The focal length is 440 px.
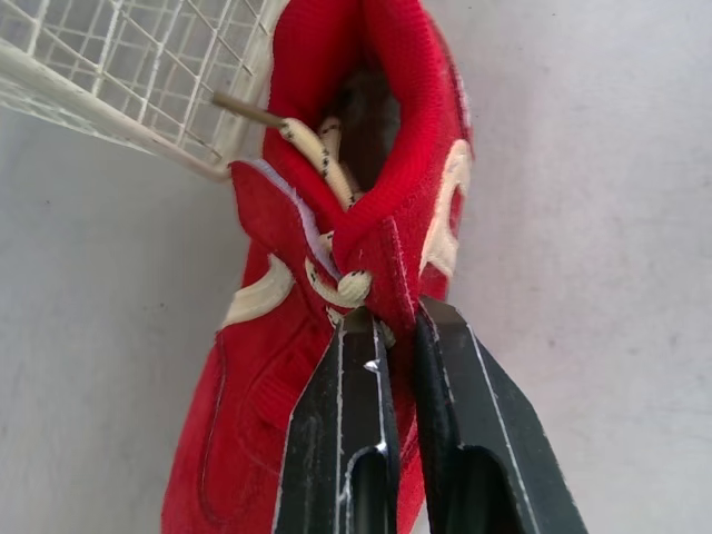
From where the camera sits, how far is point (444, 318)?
8.0 centimetres

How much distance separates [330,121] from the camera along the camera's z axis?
128 millimetres

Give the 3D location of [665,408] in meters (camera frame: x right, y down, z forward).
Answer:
(0.086, 0.039, 0.120)

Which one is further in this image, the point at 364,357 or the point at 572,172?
the point at 572,172

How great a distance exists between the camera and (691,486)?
0.380 ft

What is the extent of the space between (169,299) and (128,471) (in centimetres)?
6.4

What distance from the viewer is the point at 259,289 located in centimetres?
12.8

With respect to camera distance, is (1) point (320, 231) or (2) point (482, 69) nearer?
(1) point (320, 231)

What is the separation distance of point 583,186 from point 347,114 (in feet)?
0.26

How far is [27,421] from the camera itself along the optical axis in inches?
6.73

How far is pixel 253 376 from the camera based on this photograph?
0.383 ft

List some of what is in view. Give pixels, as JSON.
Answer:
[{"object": "laces", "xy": [353, 288]}]

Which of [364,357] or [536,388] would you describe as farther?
[536,388]

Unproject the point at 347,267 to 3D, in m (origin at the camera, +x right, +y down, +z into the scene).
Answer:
(-0.002, 0.000, 0.088)

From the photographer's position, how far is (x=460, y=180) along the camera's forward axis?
111 mm

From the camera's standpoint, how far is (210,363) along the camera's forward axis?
13.1cm

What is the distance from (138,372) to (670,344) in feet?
0.58

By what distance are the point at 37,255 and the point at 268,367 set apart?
132mm
